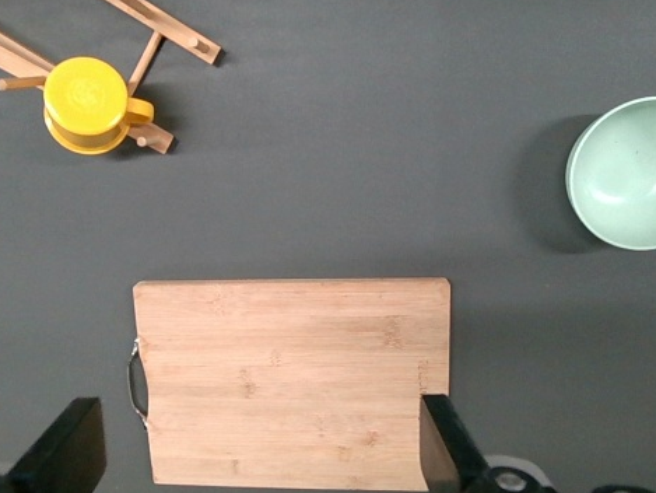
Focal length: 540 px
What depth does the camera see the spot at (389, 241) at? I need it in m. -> 0.559 metres
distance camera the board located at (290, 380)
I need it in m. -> 0.583 metres
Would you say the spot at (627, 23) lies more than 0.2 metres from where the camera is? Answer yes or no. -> yes
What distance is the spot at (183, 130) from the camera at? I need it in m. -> 0.541 metres
